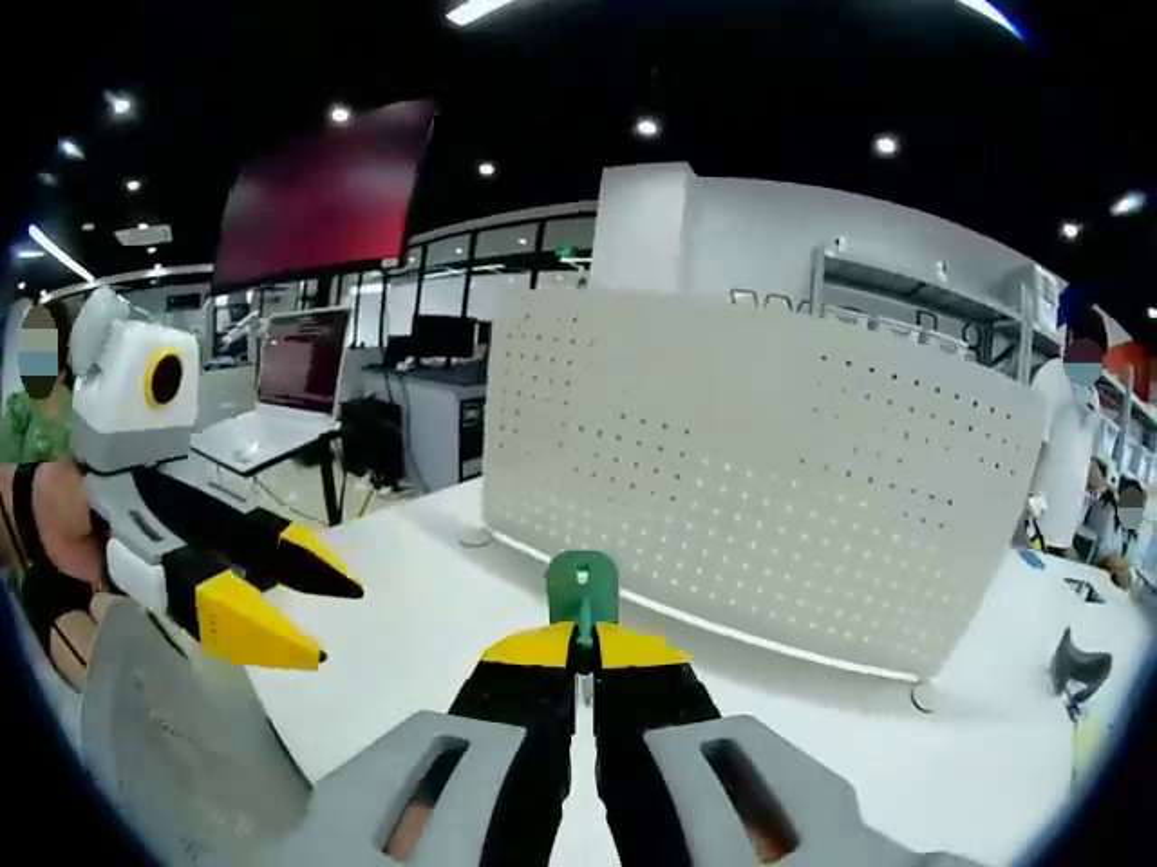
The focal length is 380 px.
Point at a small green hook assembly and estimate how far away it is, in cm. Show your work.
Position in the image: (583, 589)
Edges: (546, 597), (619, 597)
Size in pixels = 619 - 546 = 73 px
Physical size ≈ 2.6 cm
Depth = focal length · physical size / size in pixels = 380 · 2.6 / 73 = 13.5 cm
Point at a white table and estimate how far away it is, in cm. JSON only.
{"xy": [416, 616], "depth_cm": 38.0}
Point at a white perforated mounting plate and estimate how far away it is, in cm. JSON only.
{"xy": [760, 488], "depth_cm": 36.5}
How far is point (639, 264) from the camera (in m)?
2.529
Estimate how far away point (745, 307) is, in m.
0.338
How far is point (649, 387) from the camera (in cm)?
41.0
